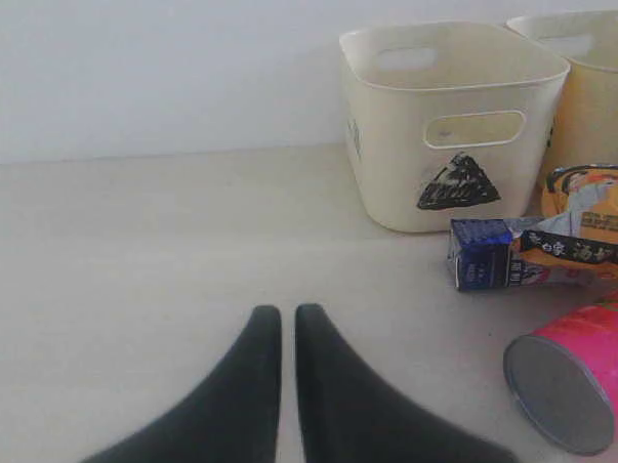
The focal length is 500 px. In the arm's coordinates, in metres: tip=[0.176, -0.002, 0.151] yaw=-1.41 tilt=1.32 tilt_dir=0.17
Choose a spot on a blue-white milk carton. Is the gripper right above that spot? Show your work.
Blue-white milk carton: pixel (482, 254)
Spot straight below the gripper: below the image
Error right in the image ≈ 0.139 m
Error up in the image ≈ 0.221 m
Image right, in the arm's axes = (cos(yaw), sin(yaw)) = (cos(-1.41), sin(-1.41)) = (0.160, -0.987)
Image up, in the arm's axes = (-sin(yaw), cos(yaw)) = (0.987, 0.160)
Move = error right · image right + error up · image up = 0.139 · (0.160, -0.987) + 0.221 · (0.987, 0.160) = (0.240, -0.102) m
Target = tip + move = (0.176, -0.002) + (0.240, -0.102) = (0.416, -0.104) m
Length of the move = √(0.240² + (-0.102)²) = 0.261 m
Lined up (within 0.02 m)? 0.261 ≥ 0.02, so no
